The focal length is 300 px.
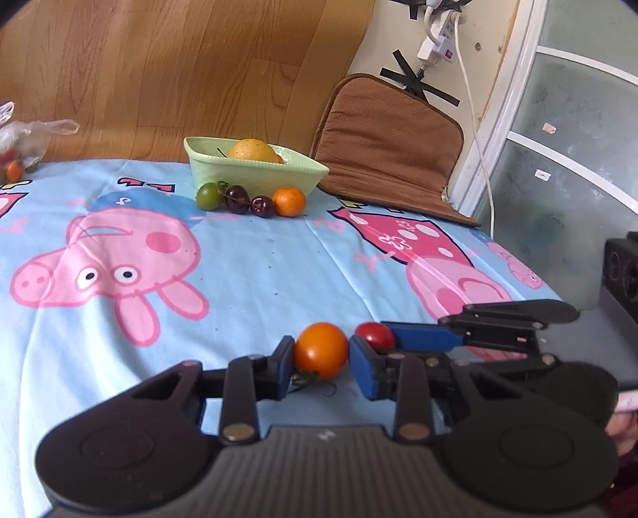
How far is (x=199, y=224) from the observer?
0.851 ft

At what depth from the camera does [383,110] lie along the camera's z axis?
525mm

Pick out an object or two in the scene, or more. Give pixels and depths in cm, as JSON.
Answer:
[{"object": "large yellow-orange fruit", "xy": [253, 150], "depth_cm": 34.2}, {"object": "small orange", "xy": [289, 201], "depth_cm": 31.5}, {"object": "orange cherry tomato", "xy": [321, 350], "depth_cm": 14.4}, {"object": "blue cartoon-pig cloth", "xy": [239, 271], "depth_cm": 22.0}, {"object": "light green bowl", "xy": [255, 171], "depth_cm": 29.9}, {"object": "green tomato", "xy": [208, 196], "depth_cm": 27.8}]

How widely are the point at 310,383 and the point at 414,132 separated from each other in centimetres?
60.1

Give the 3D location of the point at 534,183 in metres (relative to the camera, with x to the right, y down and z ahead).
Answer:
(0.487, -0.213, 0.547)

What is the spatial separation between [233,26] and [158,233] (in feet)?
1.244

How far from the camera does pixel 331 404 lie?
0.485ft

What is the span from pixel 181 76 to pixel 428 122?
515mm

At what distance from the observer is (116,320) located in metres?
0.139

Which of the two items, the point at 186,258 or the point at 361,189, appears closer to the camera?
the point at 186,258

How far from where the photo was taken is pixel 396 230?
1.306ft

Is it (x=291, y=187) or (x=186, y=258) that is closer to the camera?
(x=186, y=258)

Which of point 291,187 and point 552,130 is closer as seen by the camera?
point 291,187

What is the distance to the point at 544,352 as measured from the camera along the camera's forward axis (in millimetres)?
126

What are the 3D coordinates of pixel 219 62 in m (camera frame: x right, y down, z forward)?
(-0.176, -0.349, 0.374)

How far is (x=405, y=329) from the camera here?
0.185m

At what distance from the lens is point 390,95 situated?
0.511 meters

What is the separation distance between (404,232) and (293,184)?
0.168m
